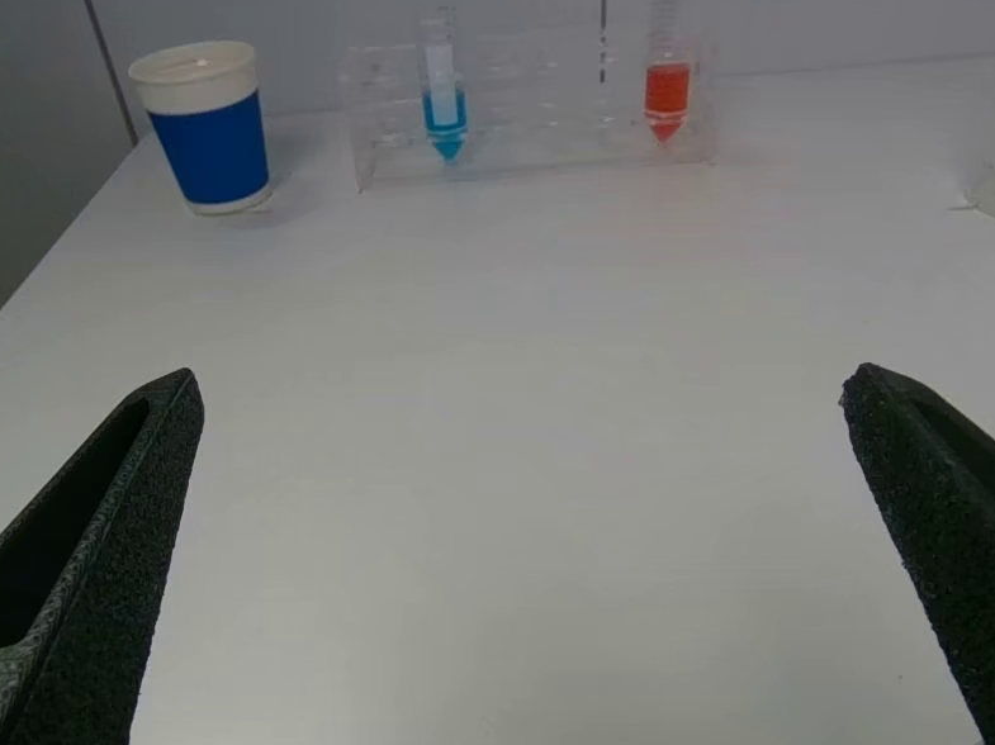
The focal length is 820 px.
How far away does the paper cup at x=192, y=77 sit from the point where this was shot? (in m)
0.482 m.
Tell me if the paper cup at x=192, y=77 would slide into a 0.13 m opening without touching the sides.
Yes.
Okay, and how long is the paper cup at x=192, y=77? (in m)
0.113 m.
